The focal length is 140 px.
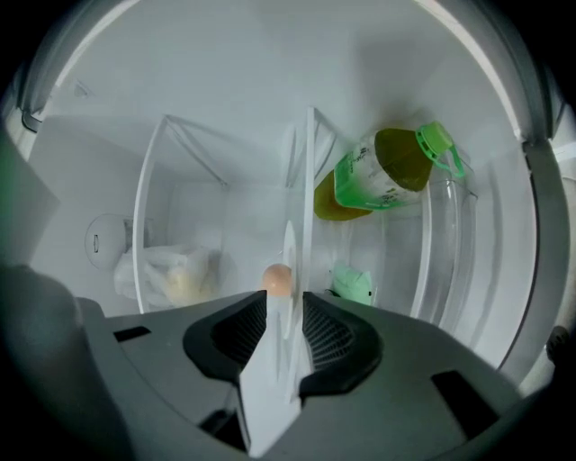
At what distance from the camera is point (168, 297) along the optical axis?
0.736ft

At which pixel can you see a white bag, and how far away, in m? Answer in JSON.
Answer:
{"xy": [175, 274], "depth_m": 0.231}

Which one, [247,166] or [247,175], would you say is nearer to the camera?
[247,166]

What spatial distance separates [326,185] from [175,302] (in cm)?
41.0

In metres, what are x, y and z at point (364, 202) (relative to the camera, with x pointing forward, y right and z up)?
(0.184, 0.114, 0.040)

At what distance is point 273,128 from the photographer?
0.17m

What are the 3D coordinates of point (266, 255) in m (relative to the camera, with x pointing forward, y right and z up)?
(0.403, -0.063, -0.079)

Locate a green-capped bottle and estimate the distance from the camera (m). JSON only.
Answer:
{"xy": [388, 167], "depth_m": 0.122}

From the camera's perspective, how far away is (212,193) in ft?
1.30

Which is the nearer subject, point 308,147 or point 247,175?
point 308,147

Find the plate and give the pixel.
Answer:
(289, 257)

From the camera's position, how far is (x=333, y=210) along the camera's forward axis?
0.29 m

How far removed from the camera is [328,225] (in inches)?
15.90

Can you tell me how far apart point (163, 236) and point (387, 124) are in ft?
1.94

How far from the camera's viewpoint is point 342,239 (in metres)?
0.41

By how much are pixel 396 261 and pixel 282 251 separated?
367 mm

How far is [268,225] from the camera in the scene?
40.8cm

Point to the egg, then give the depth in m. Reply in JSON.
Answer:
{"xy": [278, 279], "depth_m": 0.141}

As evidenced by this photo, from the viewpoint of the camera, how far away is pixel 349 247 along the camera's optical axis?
0.41m

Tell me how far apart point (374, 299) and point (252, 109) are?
610 mm

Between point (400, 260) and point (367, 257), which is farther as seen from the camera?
point (367, 257)
